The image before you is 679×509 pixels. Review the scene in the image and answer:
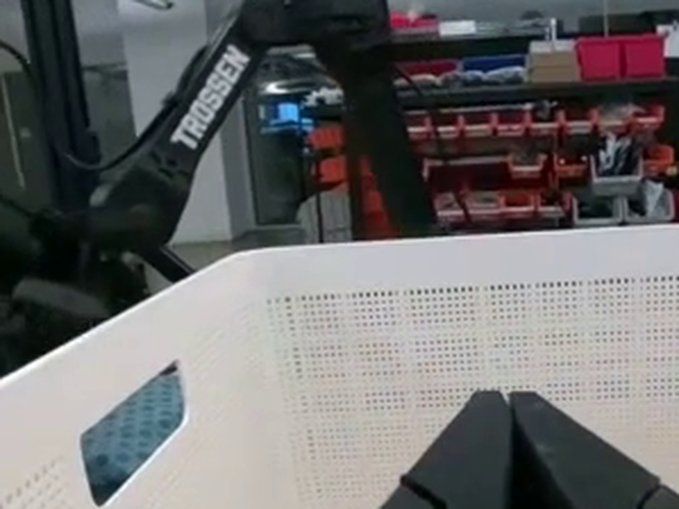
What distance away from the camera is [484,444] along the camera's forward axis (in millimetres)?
82

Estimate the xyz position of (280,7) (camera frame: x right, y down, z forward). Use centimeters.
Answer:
(-4.7, -20.5, 63.6)

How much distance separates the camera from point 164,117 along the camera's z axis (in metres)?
0.61

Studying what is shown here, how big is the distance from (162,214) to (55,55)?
0.728 ft

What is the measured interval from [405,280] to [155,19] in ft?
17.97

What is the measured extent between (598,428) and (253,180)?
5.21 meters

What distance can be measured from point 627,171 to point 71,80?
170.1 cm

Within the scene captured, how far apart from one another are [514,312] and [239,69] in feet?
1.19

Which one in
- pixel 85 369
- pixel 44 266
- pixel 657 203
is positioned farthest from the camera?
pixel 657 203

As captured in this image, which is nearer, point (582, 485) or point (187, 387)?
point (582, 485)

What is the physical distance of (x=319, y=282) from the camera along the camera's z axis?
39.3cm

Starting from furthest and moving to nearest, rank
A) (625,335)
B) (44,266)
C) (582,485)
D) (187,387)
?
(44,266), (625,335), (187,387), (582,485)

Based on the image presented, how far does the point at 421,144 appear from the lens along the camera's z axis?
87.91 inches

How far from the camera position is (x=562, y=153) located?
208.8 centimetres

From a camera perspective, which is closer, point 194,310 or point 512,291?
point 194,310

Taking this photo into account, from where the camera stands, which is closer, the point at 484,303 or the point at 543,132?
the point at 484,303

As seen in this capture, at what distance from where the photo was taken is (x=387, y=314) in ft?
1.27

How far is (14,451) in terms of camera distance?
0.19 meters

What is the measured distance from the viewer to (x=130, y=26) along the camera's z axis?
5476mm

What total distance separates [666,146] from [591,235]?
193.4 cm

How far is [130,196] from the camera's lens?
0.59 meters

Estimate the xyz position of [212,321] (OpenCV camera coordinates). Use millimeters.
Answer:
(-54, 30, 330)

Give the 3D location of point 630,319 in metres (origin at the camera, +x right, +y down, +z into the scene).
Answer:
(0.149, 0.033, 0.361)
